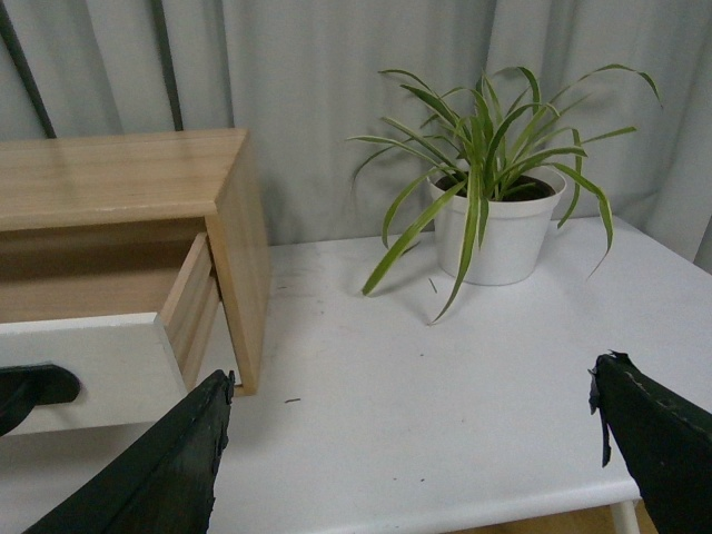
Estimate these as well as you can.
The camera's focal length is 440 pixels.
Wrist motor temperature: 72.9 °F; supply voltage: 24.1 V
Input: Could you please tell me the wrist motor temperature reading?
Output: 72.9 °F
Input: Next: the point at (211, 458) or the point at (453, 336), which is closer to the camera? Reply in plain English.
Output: The point at (211, 458) is closest.
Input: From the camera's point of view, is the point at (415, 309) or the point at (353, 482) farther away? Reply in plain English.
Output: It would be the point at (415, 309).
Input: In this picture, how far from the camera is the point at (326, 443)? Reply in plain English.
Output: Approximately 40.1 cm.
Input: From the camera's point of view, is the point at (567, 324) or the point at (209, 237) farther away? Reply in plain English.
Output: That's the point at (567, 324).
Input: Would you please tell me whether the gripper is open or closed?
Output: It is open.
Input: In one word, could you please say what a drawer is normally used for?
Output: Storage
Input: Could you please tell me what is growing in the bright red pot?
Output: The pot is actually white, and a plant with long green leaves is growing in it.
